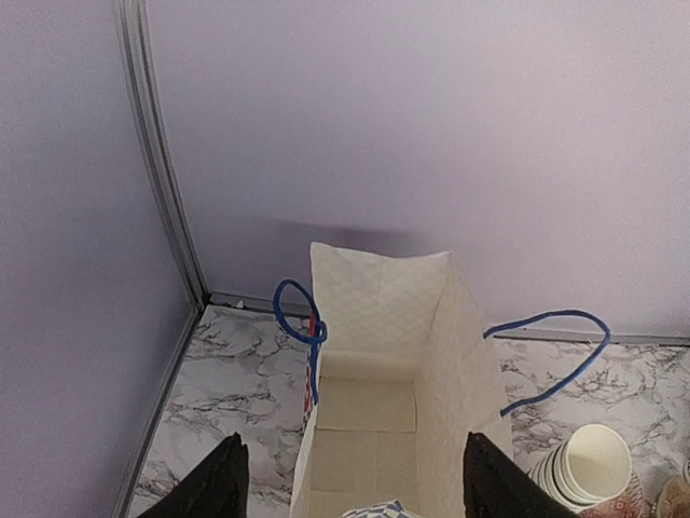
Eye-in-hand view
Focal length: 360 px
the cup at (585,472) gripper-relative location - Right 27.2 cm; down 26.4 cm; forward 12.8 cm.
